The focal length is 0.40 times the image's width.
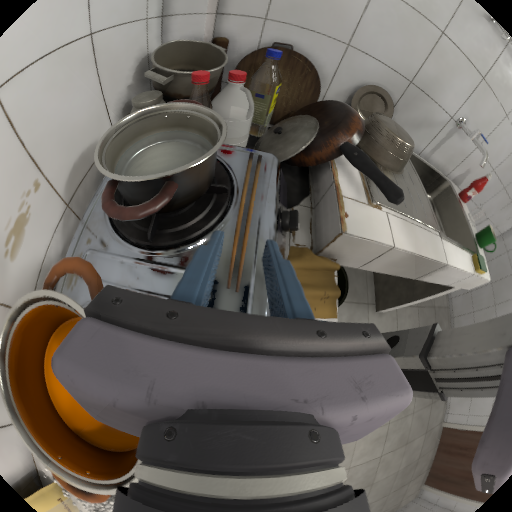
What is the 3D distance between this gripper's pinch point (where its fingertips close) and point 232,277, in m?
0.079

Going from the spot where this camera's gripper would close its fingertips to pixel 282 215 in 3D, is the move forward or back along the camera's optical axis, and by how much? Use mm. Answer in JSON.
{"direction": "forward", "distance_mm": 148}

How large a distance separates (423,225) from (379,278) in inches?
36.19

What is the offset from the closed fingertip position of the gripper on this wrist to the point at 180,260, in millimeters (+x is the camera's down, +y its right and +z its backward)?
(16, -92, -60)

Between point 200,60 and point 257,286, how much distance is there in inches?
23.60

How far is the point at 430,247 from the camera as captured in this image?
37.8cm

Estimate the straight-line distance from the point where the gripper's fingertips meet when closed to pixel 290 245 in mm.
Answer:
227

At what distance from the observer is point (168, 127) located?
10.83 inches

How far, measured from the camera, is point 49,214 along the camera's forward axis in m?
0.204

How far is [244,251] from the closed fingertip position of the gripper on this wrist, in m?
0.077

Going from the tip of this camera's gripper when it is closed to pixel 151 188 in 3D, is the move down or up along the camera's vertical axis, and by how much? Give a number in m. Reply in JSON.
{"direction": "up", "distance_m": 0.067}

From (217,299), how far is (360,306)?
1.186 m

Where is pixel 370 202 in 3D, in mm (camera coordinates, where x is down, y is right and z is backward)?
(-114, 244, -376)

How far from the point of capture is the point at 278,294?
123 millimetres

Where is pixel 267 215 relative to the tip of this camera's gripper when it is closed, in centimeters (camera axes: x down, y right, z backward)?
(-5.5, 3.1, -11.3)

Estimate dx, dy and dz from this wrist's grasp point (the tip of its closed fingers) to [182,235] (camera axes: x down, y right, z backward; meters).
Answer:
(-0.019, -0.092, -0.069)

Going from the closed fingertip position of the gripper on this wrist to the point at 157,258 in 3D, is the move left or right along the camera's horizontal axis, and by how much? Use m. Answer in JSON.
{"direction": "left", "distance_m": 0.125}

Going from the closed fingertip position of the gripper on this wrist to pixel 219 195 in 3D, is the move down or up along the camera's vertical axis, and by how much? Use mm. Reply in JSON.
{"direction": "up", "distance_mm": 89}

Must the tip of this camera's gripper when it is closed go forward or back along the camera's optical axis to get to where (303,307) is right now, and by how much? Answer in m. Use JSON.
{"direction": "back", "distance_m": 0.099}

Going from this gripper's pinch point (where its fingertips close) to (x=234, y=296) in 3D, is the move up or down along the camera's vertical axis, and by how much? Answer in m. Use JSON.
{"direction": "down", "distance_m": 0.064}
